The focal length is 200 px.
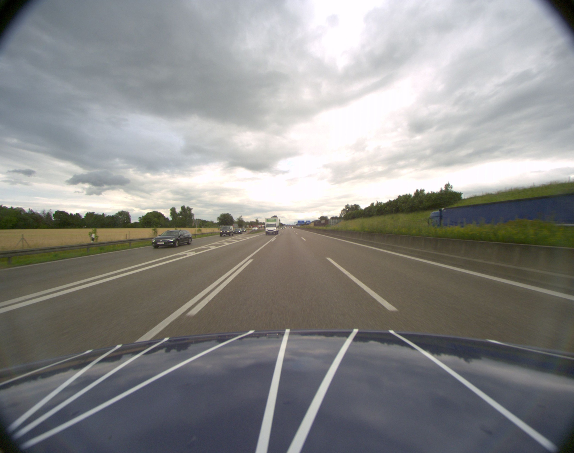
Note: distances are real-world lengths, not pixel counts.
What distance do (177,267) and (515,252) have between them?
37.9 ft

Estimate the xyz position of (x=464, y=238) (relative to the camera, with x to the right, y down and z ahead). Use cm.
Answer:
(671, 36, 767)

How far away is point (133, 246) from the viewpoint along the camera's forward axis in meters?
18.5

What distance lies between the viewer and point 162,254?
13.4 metres

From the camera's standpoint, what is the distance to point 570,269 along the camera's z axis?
14.4ft

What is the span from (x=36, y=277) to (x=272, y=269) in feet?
28.5

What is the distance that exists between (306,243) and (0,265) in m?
18.0

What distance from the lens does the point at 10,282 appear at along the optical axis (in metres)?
6.89

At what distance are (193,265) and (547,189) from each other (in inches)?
2200

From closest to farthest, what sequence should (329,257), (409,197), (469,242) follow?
(469,242) → (329,257) → (409,197)

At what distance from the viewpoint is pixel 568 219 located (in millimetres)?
14044

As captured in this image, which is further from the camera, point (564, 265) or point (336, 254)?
point (336, 254)

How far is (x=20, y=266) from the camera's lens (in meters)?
9.56

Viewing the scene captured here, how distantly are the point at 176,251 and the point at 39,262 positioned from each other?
6296 millimetres

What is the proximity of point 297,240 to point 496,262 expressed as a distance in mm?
17132

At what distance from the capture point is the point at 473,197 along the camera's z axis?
49.9 meters

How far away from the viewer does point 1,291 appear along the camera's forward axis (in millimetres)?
5762

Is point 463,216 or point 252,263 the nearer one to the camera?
point 252,263

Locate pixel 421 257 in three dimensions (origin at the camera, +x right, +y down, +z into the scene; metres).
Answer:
(6.03, 1.28, 9.13)

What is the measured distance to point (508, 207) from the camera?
706 inches

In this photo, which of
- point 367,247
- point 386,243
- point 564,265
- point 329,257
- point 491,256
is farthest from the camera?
point 367,247

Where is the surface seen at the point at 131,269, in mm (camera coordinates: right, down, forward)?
(-6647, 1721, 8553)

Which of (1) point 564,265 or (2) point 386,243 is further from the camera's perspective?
(2) point 386,243
